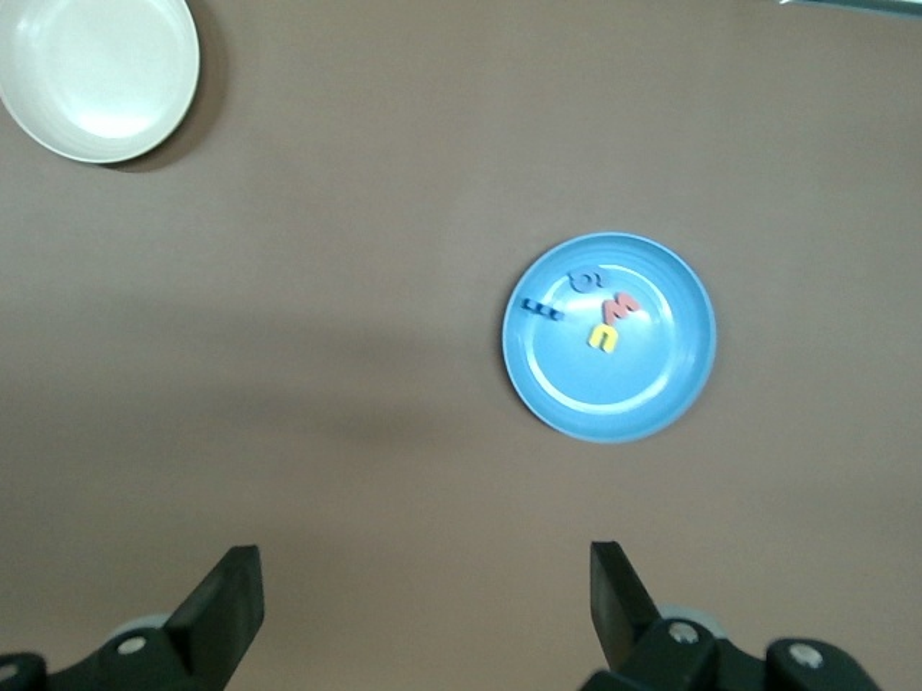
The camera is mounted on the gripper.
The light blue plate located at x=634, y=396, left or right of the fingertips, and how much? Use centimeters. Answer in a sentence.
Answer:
The TCP must translate sideways to align with the light blue plate located at x=634, y=396, by 18.0 centimeters right.
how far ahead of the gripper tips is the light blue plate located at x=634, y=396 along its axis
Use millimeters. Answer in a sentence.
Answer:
Depth-wise, along the approach, the light blue plate located at x=634, y=396 lies in front of the fingers by 375 millimeters.
